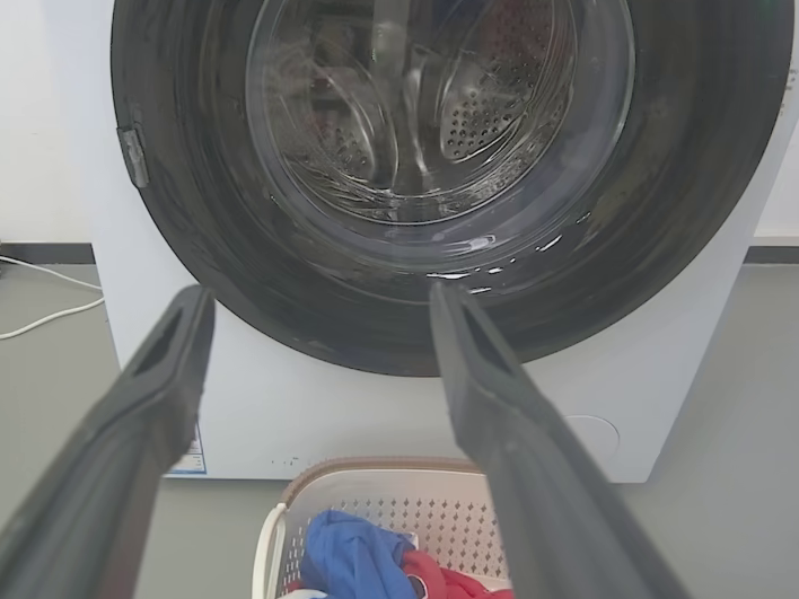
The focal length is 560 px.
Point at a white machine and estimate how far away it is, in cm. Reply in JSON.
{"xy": [418, 80], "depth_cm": 48.0}
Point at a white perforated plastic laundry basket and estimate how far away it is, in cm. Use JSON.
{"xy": [422, 498], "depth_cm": 56.4}
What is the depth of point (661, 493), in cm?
69.2
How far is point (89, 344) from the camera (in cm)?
97.2
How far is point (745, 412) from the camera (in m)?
0.810
